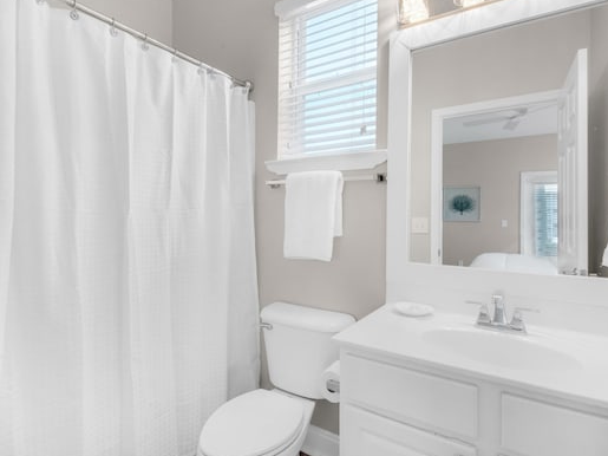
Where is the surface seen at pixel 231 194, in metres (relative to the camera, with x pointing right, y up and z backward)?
(-0.38, 0.18, -1.82)

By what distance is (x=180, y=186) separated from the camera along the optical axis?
59.8 inches

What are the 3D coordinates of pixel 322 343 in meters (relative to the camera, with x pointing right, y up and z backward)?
(0.08, -0.50, -1.55)

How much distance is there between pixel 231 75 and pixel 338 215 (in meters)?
1.07

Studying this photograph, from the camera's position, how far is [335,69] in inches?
68.8

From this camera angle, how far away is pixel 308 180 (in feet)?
5.46

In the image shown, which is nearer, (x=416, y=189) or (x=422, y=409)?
(x=422, y=409)

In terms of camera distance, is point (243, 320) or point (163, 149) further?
point (243, 320)

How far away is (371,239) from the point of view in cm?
162

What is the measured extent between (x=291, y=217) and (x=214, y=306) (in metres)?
0.57

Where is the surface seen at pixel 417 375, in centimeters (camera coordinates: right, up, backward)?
(32, -42, -103)

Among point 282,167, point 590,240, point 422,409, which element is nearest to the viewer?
point 422,409

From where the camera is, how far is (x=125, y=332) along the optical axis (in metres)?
1.30

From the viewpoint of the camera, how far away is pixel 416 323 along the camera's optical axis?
4.36 ft

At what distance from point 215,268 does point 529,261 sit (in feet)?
4.29

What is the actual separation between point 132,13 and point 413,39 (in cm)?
159

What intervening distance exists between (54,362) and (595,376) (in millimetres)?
1560

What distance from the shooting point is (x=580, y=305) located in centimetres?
125

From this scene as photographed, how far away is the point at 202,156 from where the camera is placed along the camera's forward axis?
62.4 inches

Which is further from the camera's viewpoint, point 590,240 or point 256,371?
point 256,371

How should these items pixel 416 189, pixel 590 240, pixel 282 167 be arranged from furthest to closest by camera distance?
pixel 282 167 → pixel 416 189 → pixel 590 240

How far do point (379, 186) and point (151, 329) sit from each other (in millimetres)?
1145

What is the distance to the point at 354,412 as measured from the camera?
114cm
